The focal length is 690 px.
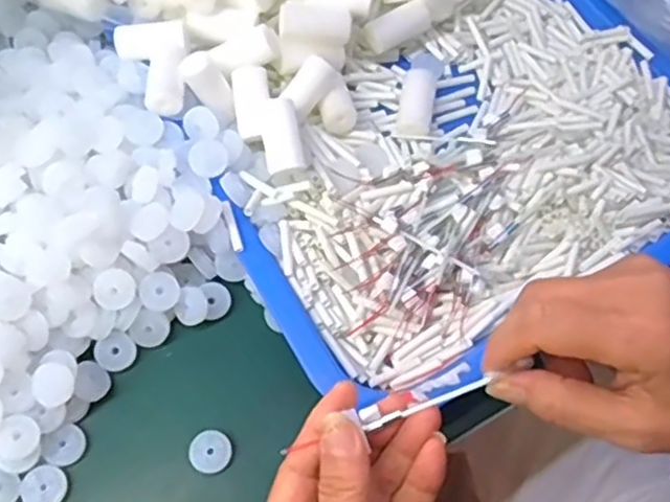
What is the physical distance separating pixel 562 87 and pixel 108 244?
11.64 inches

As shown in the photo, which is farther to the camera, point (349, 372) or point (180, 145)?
point (180, 145)

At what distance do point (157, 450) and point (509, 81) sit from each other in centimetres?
31.4

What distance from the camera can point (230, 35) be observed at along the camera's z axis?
1.371 ft

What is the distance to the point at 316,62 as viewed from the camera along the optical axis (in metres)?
0.40

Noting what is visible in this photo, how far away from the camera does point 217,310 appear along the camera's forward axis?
386 mm

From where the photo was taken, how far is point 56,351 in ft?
1.15

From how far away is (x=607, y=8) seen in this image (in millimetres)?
454

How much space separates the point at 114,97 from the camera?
1.323ft

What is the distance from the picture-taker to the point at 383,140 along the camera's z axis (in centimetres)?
42.7

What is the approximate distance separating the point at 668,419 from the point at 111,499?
26.1cm

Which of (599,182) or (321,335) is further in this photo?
(599,182)

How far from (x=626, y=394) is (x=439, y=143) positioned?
0.20 metres

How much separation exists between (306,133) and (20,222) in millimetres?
164

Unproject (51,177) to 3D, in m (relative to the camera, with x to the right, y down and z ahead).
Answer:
(-0.150, -0.039, 0.368)

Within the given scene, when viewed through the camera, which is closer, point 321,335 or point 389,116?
point 321,335

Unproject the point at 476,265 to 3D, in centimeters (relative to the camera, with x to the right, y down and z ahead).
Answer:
(7.9, 0.8, 38.6)

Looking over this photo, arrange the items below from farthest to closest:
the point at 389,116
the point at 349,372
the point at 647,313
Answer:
the point at 389,116, the point at 349,372, the point at 647,313

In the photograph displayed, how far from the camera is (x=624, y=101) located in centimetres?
43.1

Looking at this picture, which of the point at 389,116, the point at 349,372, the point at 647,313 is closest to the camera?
the point at 647,313

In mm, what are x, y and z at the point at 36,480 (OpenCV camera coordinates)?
(-147, 113, 343)

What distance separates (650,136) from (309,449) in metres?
0.28

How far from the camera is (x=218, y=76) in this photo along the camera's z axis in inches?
15.59
